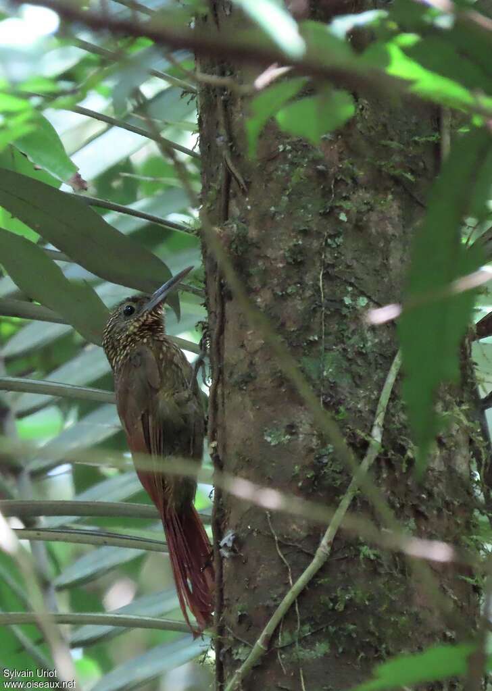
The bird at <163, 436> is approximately 53 mm in width.
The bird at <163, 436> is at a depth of 970 mm.
